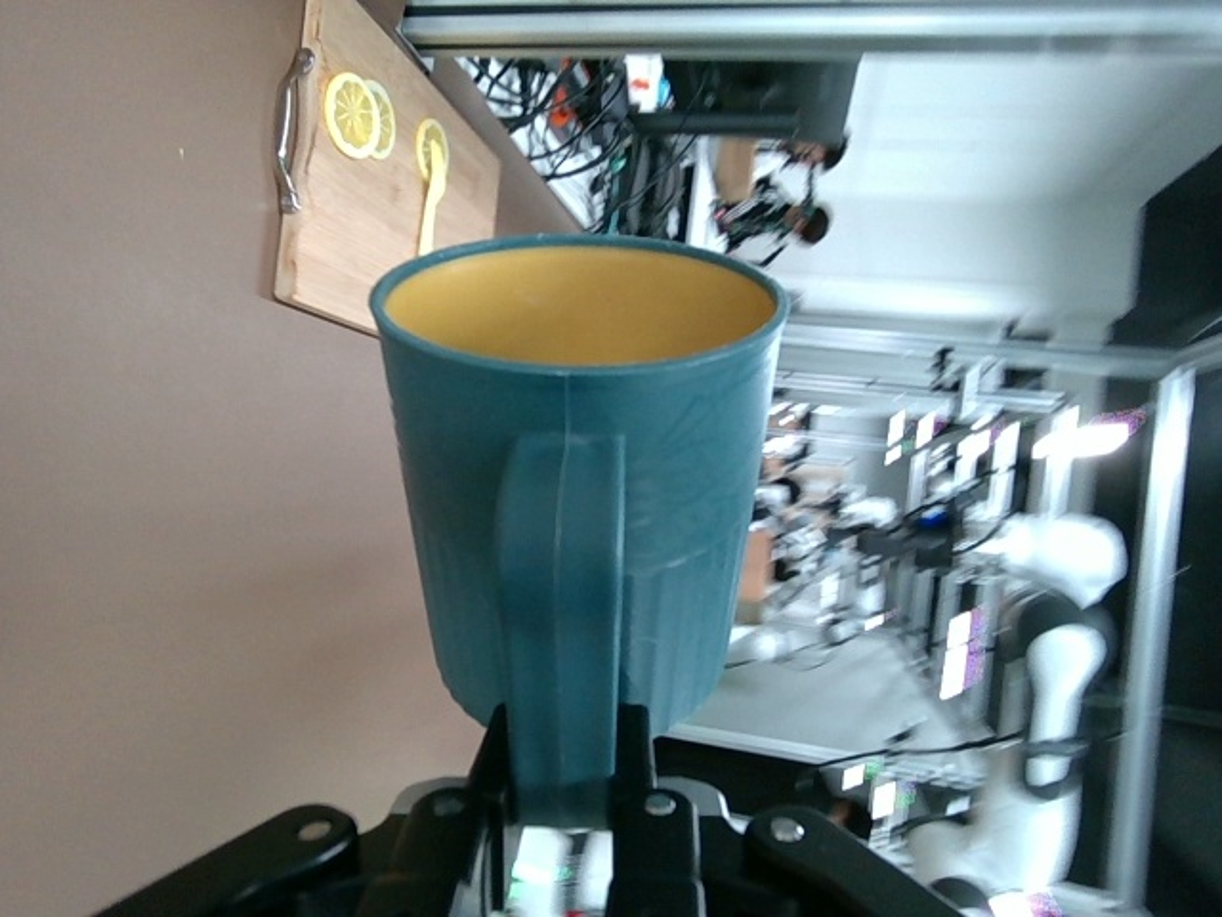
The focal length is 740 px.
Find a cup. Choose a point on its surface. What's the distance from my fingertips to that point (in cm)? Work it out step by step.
Where the fingertips would meet: at (570, 746), depth ≈ 16.4 cm
Cup: at (579, 381), depth ≈ 10.5 cm
Ahead = object depth − fingertip depth = 10.5 − 16.4 = -5.9 cm
Right of the fingertips ≈ 0.5 cm
Down from the fingertips ≈ -7.4 cm
Distance = √(ahead² + right² + down²) = √((-5.9)² + 0.5² + (-7.4)²) = 9.5 cm
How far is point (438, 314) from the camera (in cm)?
14.9
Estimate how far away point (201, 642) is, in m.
0.497
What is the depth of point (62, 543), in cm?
39.2
